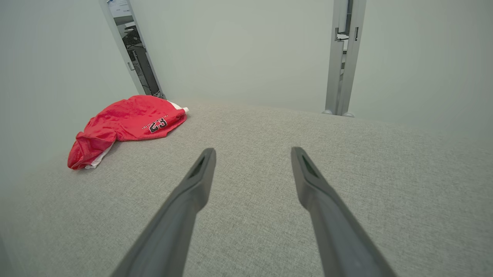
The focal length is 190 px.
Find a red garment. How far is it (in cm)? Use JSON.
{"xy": [139, 118], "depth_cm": 49.4}
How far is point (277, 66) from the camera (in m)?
0.71
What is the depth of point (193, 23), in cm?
80.7
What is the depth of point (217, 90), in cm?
93.6
